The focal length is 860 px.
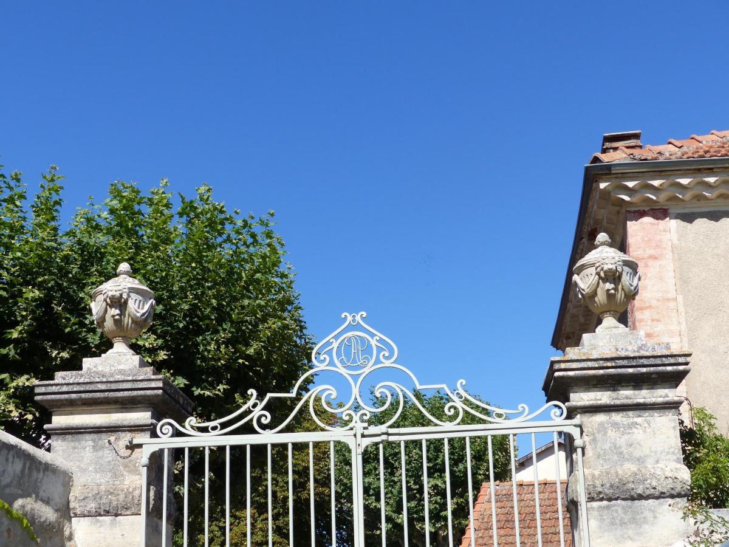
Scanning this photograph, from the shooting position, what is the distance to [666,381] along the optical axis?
5.69m

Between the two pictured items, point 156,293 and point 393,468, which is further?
point 393,468

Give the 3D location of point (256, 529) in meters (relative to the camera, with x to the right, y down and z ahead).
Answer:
(-2.75, 6.51, 21.95)

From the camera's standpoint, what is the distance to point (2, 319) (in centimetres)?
1205

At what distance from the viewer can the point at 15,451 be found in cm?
500

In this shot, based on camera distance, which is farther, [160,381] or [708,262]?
[708,262]

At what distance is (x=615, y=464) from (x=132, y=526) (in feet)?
10.4

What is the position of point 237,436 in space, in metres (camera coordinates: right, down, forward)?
(-0.84, 1.08, 5.68)

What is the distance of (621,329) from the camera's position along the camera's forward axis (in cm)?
585

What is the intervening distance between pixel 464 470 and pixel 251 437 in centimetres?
1671

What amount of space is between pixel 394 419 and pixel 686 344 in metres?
6.44

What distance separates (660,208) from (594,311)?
19.0 ft

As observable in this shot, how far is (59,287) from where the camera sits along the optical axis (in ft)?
41.3

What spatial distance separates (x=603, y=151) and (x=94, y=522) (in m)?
9.23

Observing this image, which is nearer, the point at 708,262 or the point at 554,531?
the point at 708,262

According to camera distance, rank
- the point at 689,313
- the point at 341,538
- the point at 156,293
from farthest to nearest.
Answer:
the point at 341,538
the point at 156,293
the point at 689,313

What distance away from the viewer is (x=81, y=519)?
5.64 metres

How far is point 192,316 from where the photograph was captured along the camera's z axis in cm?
1322

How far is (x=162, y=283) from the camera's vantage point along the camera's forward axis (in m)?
13.0

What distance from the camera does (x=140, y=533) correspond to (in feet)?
18.1

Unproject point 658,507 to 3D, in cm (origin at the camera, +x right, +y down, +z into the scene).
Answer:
(186, 148, 545)

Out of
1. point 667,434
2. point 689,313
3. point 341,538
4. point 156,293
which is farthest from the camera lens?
point 341,538

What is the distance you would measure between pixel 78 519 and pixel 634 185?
26.6 ft
